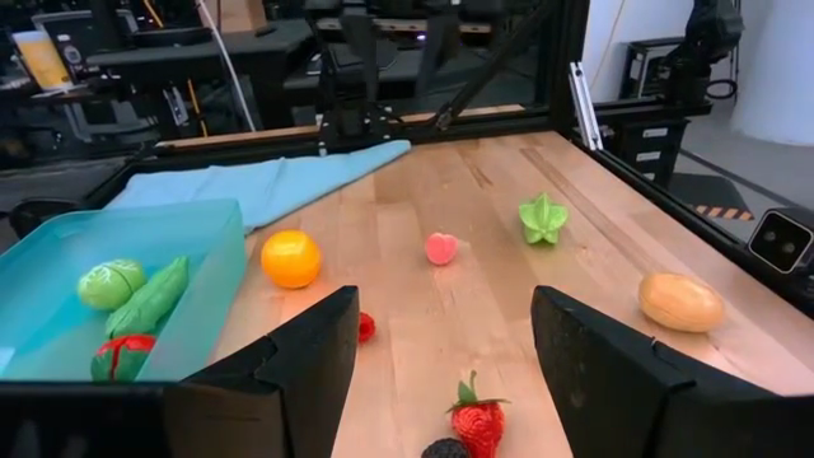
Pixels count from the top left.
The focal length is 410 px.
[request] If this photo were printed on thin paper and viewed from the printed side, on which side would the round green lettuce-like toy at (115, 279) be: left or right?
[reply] left
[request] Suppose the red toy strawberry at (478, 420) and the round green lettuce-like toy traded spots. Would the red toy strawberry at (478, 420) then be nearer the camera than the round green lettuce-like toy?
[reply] no
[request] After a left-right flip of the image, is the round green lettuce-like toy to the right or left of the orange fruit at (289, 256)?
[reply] right
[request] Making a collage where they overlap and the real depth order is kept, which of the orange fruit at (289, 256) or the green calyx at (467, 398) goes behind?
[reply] the orange fruit
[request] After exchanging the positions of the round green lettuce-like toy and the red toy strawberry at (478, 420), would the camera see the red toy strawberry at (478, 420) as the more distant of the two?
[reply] yes
